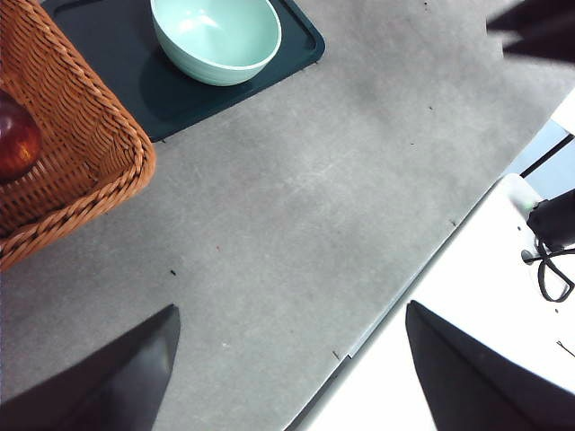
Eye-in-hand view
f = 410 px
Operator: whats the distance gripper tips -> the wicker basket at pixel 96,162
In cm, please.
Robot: Around 26.5 centimeters
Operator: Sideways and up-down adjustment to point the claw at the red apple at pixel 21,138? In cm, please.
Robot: Left 18.1 centimeters, up 2.4 centimeters
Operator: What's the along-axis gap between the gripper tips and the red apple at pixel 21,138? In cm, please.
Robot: Around 16.6 centimeters
